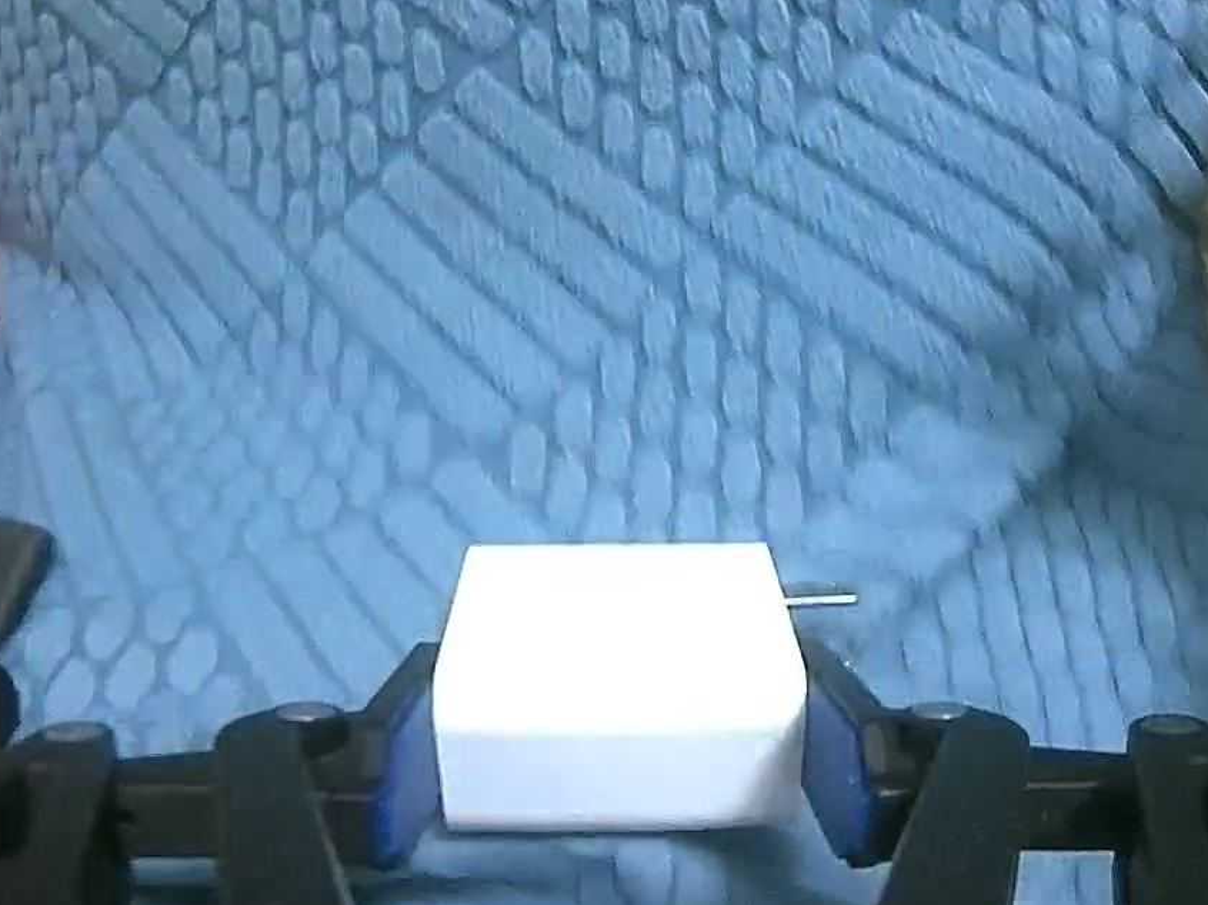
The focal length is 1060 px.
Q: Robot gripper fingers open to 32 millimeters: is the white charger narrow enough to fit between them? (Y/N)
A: N
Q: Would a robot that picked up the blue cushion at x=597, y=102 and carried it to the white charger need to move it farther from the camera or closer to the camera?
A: closer
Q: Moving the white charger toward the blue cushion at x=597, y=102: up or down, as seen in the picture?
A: up
